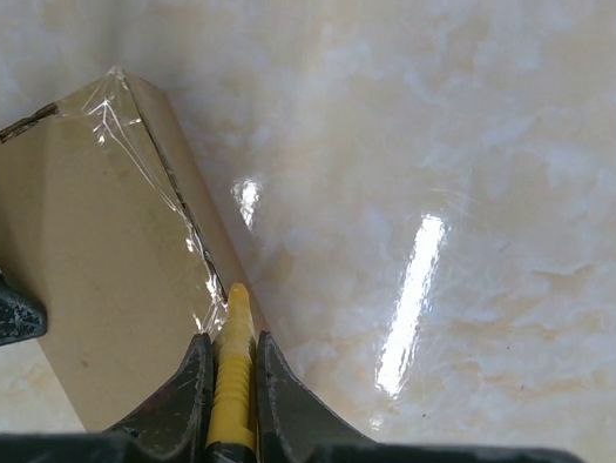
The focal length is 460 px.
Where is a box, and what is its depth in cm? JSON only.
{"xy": [86, 196], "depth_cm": 19.3}
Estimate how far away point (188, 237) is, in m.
0.191
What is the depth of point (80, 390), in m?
0.218
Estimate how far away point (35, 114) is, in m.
0.188
